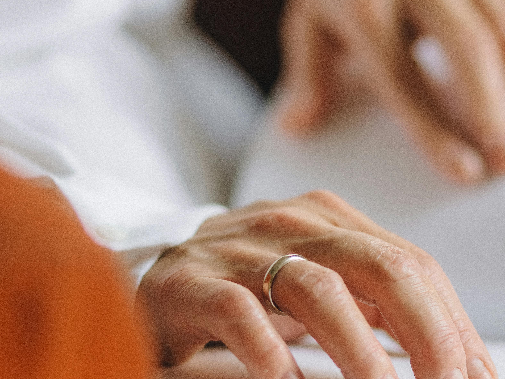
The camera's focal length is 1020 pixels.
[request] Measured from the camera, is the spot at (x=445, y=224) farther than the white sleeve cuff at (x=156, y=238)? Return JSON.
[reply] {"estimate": true}
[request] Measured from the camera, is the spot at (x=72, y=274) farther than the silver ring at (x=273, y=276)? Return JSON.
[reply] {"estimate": false}
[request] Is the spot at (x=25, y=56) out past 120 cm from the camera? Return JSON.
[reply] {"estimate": false}
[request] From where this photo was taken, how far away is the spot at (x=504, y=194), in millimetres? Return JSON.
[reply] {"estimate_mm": 485}
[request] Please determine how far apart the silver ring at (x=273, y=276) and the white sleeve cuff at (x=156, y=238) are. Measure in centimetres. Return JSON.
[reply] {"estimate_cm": 7.5}
